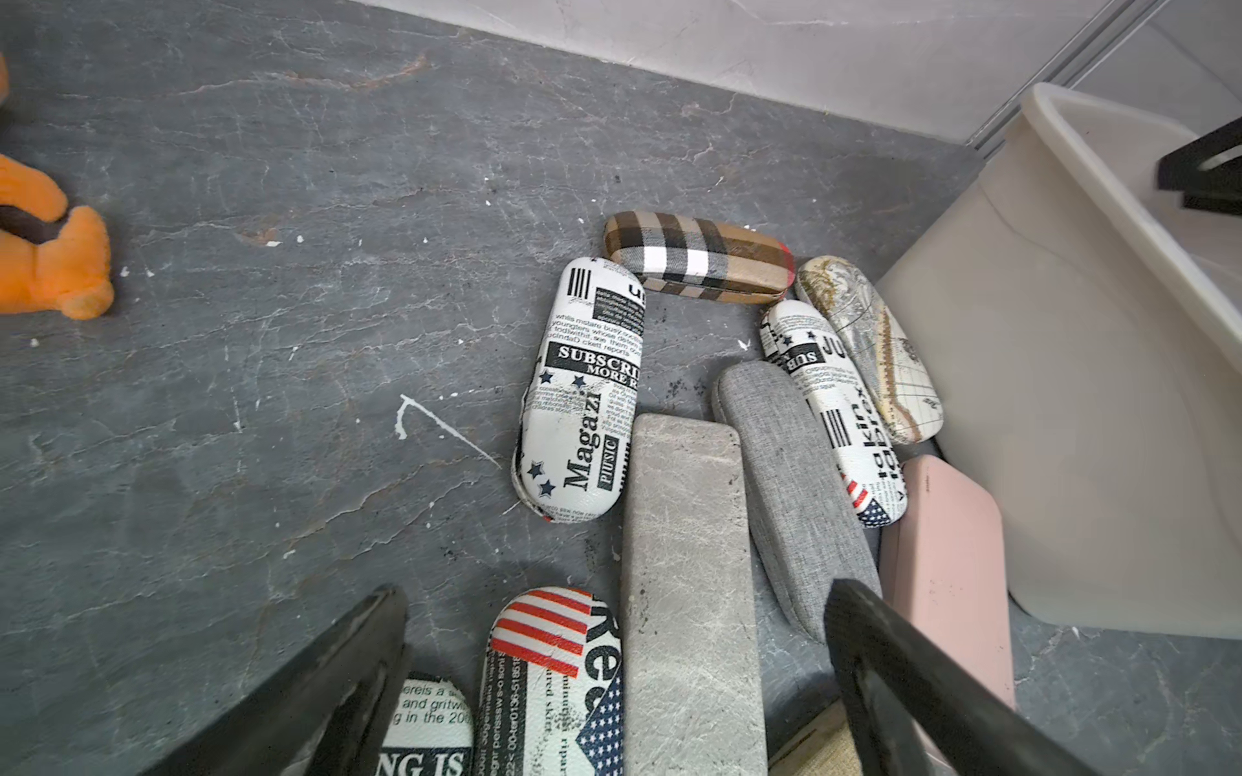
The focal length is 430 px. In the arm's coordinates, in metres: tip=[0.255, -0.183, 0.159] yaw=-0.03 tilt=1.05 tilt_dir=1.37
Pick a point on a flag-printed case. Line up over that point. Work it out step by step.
Flag-printed case: pixel (558, 671)
Going straight down, the gripper lands at: (546, 638)
Gap right in the image ≈ 0.006 m
Gap up in the image ≈ -0.011 m
Image right, in the arm's axes = (cos(yaw), sin(yaw)) = (cos(-0.03), sin(-0.03)) = (1.000, -0.030)
Image up, in the arm's axes = (-sin(yaw), cos(yaw)) = (0.030, 1.000)
Move = gap right * image right + gap up * image up = 0.006 * (1.000, -0.030) + (-0.011) * (0.030, 1.000) = (0.006, -0.011) m
Target = tip + move = (0.255, -0.183) + (0.006, -0.011) = (0.261, -0.194) m
Length of the move = sqrt(0.006^2 + (-0.011)^2) = 0.013 m
Lined up before the move (within 0.02 m)? 0.013 < 0.02, so yes
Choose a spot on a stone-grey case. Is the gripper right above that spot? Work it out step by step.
Stone-grey case: pixel (686, 571)
Going straight down, the gripper lands at: (546, 638)
Gap right in the image ≈ 0.068 m
Gap up in the image ≈ 0.029 m
Image right, in the arm's axes = (cos(yaw), sin(yaw)) = (cos(-0.03), sin(-0.03)) = (1.000, -0.030)
Image up, in the arm's axes = (-sin(yaw), cos(yaw)) = (0.030, 1.000)
Move = gap right * image right + gap up * image up = 0.068 * (1.000, -0.030) + 0.029 * (0.030, 1.000) = (0.069, 0.027) m
Target = tip + move = (0.255, -0.183) + (0.069, 0.027) = (0.324, -0.156) m
Length of the move = sqrt(0.069^2 + 0.027^2) = 0.074 m
Lined up (within 0.02 m)? 0.074 >= 0.02, so no
